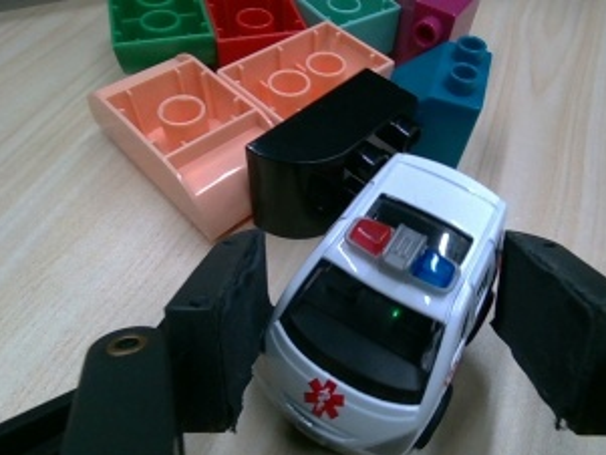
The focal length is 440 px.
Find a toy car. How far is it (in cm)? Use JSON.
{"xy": [383, 307], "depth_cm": 8.7}
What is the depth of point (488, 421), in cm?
10.6
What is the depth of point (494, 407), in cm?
10.8
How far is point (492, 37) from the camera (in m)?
0.205
